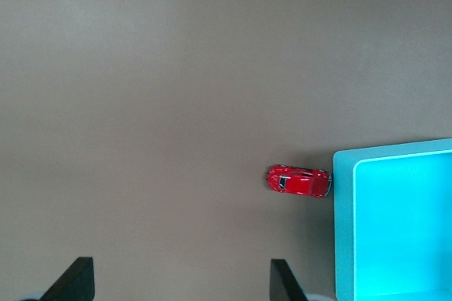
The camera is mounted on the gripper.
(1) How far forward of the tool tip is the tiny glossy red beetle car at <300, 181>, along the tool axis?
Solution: 33.9 centimetres
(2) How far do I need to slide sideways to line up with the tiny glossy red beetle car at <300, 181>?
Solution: 17.5 centimetres to the right
